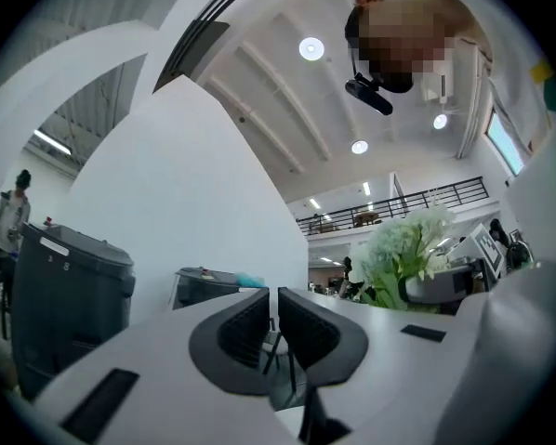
The camera depth at the point at <344, 229> is 17.5 ft.
From where the picture was taken, the point at <336, 216> is about 19.0 ft away.
The nearer to the camera, of the point at <362, 144> and the point at <237, 132>, is the point at <237, 132>.
Of the point at <275, 126> and the point at <245, 196>, the one nearer the lens is the point at <245, 196>.
In camera coordinates, the point at <247, 242> has a depth of 6.3 ft.
A string stretched from the point at <362, 144> to the point at <237, 132> would measure 13.0 ft.
